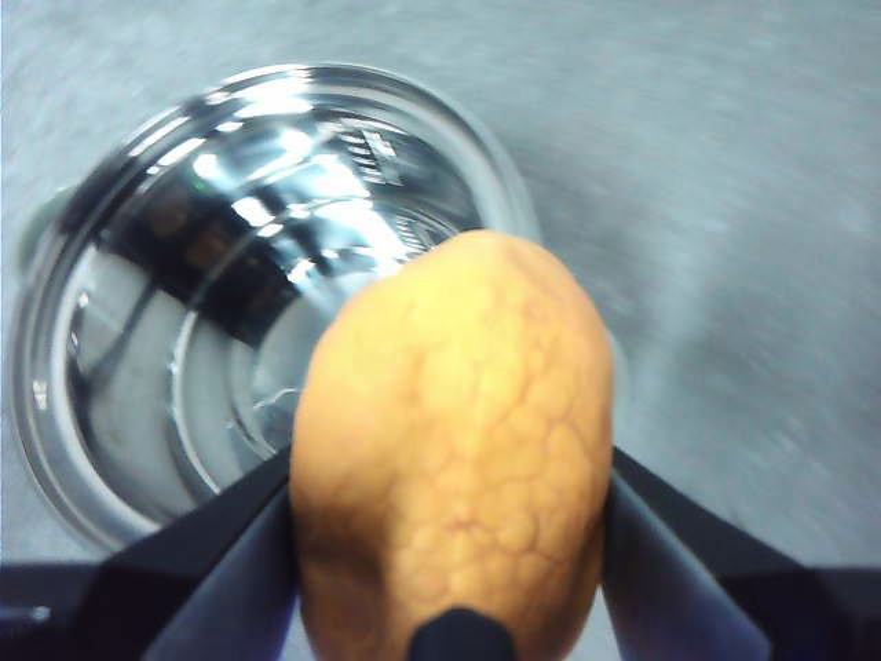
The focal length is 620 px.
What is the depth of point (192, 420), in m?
0.344
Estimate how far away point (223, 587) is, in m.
0.089
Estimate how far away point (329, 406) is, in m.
0.094
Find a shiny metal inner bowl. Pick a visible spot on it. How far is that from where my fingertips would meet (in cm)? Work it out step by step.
Where the fingertips would meet: pixel (450, 448), depth ≈ 13.4 cm
Shiny metal inner bowl: pixel (194, 269), depth ≈ 34.0 cm
Ahead = object depth − fingertip depth = 34.0 − 13.4 = 20.6 cm
Right of the fingertips ≈ -14.0 cm
Down from the fingertips ≈ -5.8 cm
Distance = √(ahead² + right² + down²) = √(20.6² + (-14.0)² + (-5.8)²) = 25.6 cm
